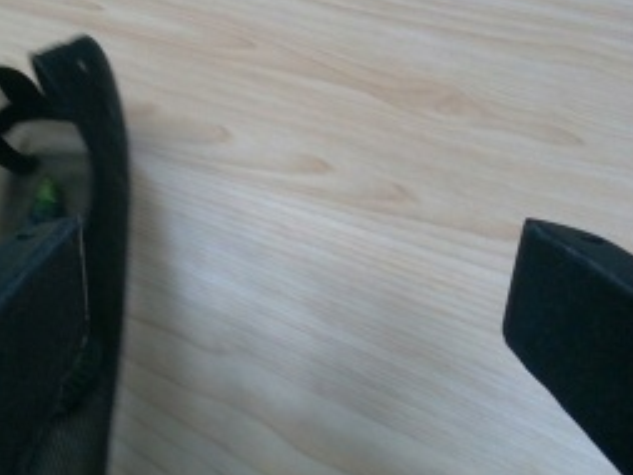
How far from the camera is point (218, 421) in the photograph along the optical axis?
7.14 inches

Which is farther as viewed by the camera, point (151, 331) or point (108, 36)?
point (108, 36)

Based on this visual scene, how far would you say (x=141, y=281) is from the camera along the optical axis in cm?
20.8

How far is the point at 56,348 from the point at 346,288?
0.143 meters

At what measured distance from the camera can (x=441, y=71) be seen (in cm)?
27.8

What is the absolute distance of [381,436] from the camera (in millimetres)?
183

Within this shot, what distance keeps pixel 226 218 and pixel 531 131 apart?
0.143m

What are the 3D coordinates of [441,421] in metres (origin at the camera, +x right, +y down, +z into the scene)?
(0.040, 0.060, 0.187)

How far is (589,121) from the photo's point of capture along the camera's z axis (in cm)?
26.3

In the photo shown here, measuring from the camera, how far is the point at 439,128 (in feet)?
0.843

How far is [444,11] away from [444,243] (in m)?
0.151

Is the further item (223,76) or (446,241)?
(223,76)

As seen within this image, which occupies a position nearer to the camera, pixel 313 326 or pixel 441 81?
pixel 313 326

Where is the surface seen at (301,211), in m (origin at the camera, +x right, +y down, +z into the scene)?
(-0.007, -0.011, 0.229)

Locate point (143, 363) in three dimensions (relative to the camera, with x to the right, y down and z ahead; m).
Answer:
(-0.062, 0.045, 0.190)

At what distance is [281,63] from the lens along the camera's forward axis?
0.278 meters

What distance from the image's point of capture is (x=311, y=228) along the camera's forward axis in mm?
224

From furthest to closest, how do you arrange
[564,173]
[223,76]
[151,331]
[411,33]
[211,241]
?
[411,33]
[223,76]
[564,173]
[211,241]
[151,331]

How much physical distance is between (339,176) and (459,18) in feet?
0.420

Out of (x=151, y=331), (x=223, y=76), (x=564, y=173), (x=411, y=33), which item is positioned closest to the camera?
(x=151, y=331)

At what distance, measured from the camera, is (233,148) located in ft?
0.807

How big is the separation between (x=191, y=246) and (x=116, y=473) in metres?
0.088

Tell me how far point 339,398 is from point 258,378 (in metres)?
0.028
